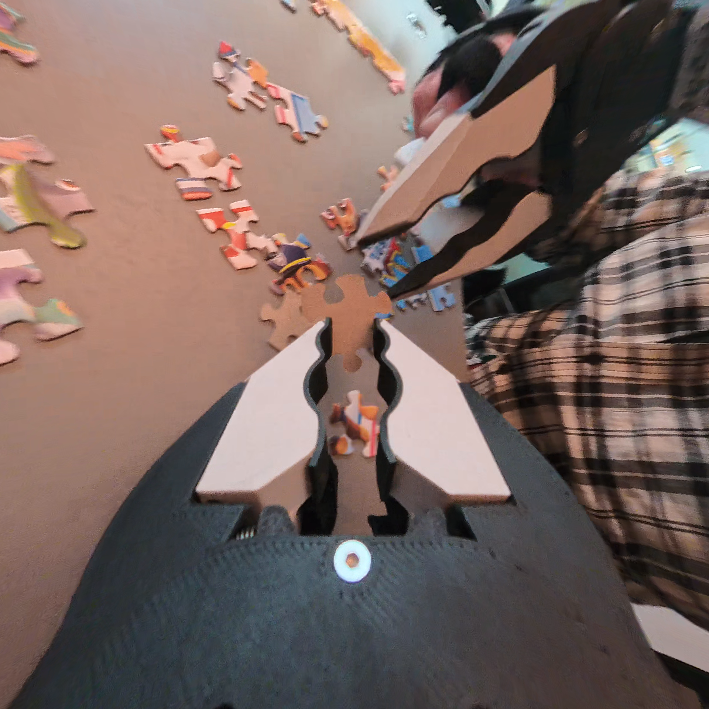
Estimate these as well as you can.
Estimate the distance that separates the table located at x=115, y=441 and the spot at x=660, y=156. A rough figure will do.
299 cm
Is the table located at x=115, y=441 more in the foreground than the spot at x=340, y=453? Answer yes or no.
Yes
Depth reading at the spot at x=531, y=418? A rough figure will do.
34 cm
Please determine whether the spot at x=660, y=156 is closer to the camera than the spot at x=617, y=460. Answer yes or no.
No
